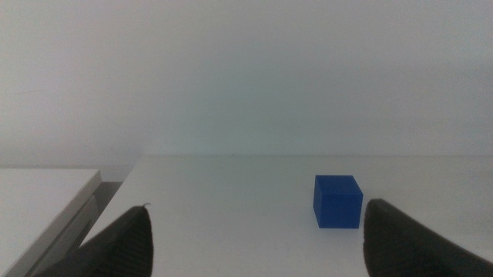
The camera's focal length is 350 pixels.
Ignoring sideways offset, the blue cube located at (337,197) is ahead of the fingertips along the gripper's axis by 0.278m.
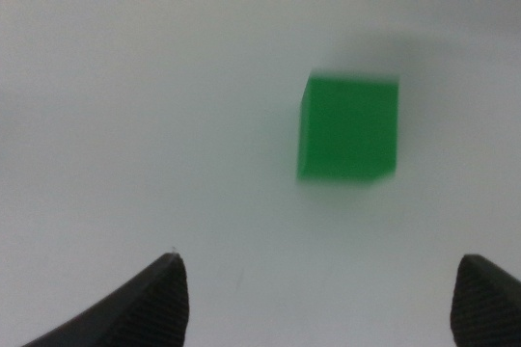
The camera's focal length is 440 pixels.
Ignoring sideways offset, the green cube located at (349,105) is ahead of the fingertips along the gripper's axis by 0.133m.
